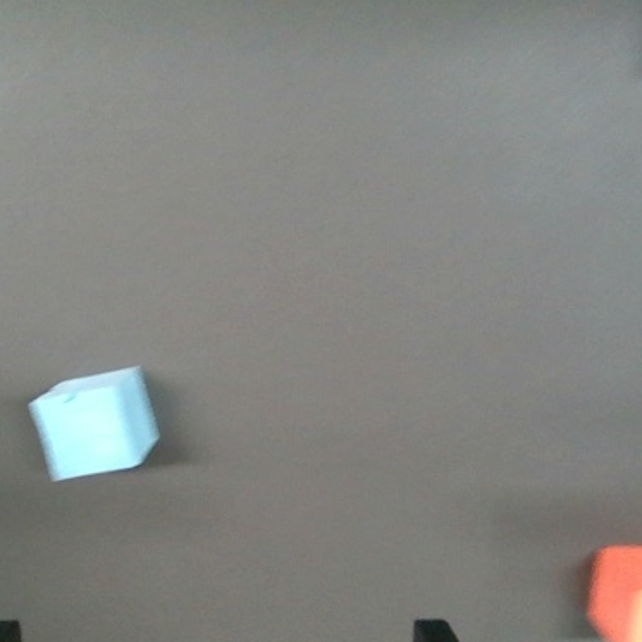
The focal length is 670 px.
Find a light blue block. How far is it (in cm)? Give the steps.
Position in the image: (97, 424)
Edge pixels: (42, 439), (150, 410)
Apparent size = √((150 - 42)² + (439 - 410)²) = 112 px
Physical size ≈ 8.2 cm
Depth = focal length × physical size / apparent size = 670 × 8.2 / 112 = 49.1 cm
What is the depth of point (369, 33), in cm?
43.1
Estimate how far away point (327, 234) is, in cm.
46.9
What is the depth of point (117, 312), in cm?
49.3
